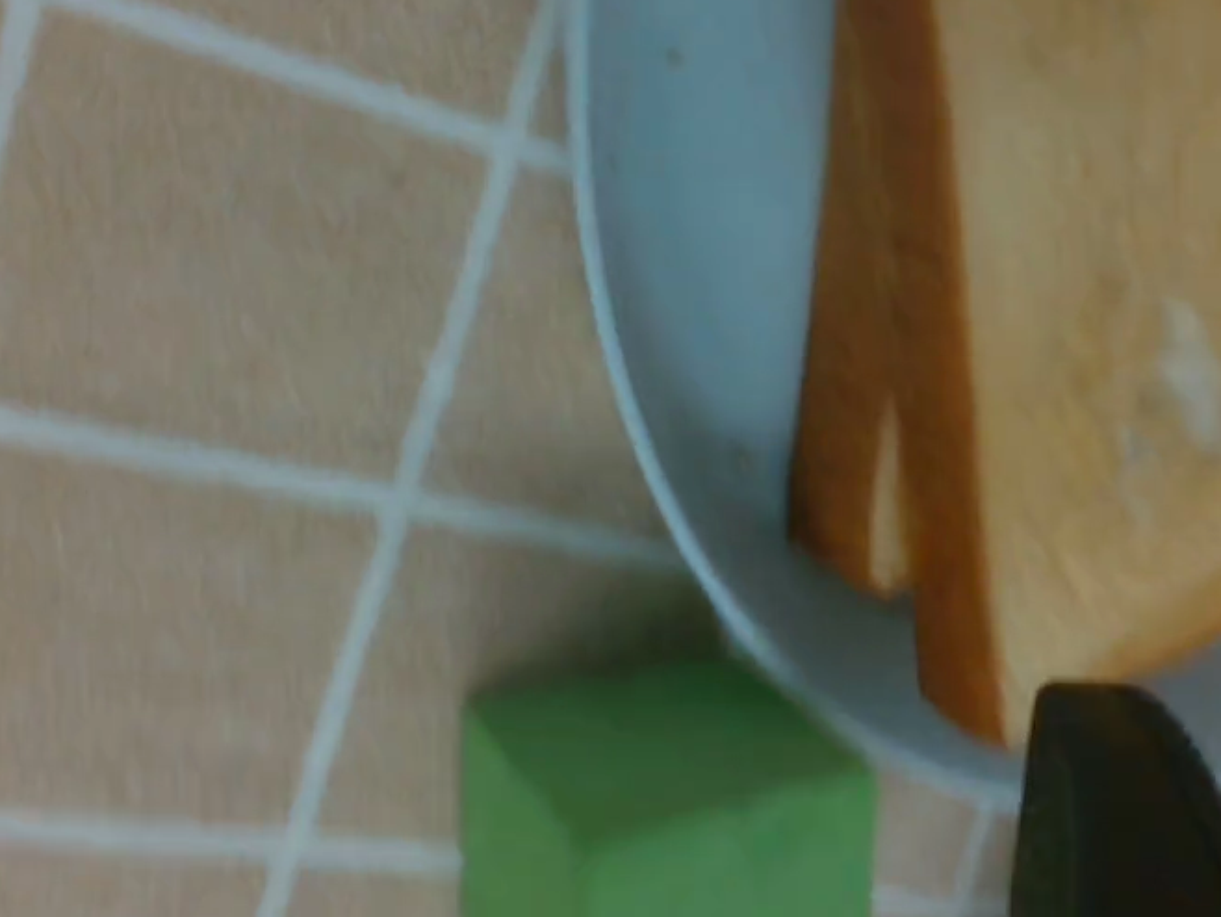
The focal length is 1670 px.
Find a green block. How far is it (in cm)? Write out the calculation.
Pixel: (663, 795)
Edge pixels: (462, 850), (871, 850)
Apparent span = 871 - 462 = 409 px
True span ≈ 4.6 cm
Depth = focal length × true span / apparent span = 1670 × 4.6 / 409 = 18.8 cm
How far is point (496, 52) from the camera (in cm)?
17.6
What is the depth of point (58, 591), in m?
0.167
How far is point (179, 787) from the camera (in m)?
0.178
